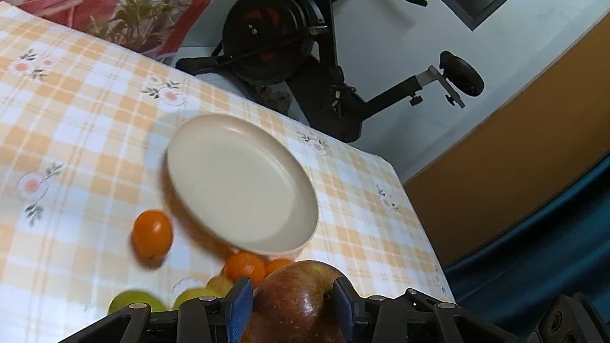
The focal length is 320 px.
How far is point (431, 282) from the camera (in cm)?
52.9
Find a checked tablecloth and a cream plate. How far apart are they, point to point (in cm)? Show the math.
Checked tablecloth: at (43, 134), depth ≈ 23.3 cm
Cream plate: at (196, 143), depth ≈ 34.3 cm
Difference across the image ≈ 13.4 cm
Depth difference = 34.3 - 23.3 = 11.0 cm
Distance = sqrt(difference across the image^2 + depth difference^2) = sqrt(13.4^2 + 11.0^2) = 17.3 cm
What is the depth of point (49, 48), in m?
0.28
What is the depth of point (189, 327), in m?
0.08
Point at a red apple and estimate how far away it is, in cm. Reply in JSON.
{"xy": [298, 315], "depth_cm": 14.2}
